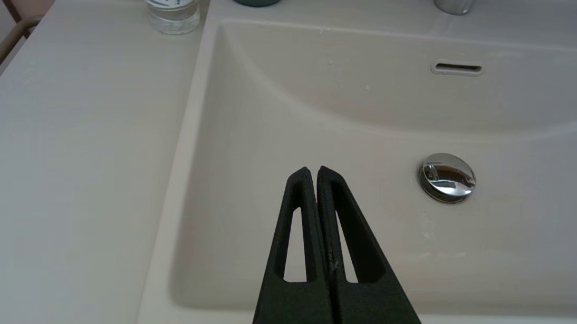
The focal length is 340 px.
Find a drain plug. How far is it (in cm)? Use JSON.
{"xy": [445, 173], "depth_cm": 43.4}
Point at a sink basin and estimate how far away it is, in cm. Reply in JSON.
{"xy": [352, 87], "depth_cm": 44.7}
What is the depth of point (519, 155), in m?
0.453
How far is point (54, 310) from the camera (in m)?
0.259
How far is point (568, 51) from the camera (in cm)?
40.7
